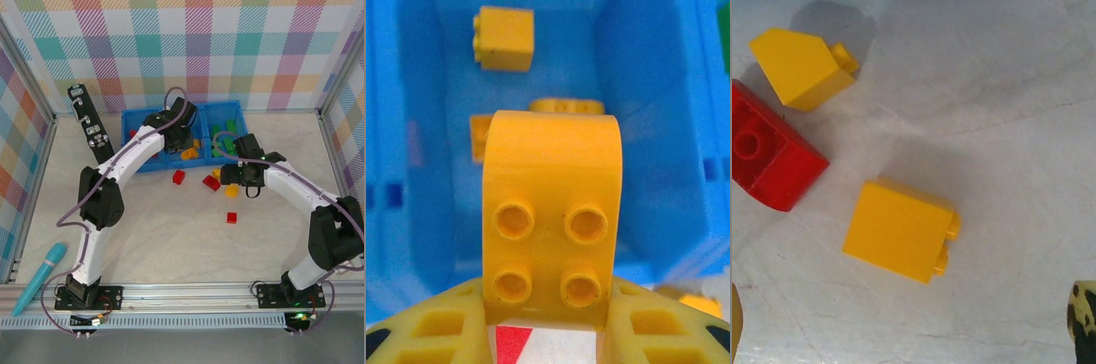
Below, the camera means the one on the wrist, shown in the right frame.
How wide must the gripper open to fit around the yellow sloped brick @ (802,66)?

about 2.9 cm

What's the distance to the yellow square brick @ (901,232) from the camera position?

about 16.1 cm

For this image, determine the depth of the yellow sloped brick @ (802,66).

about 16.5 cm

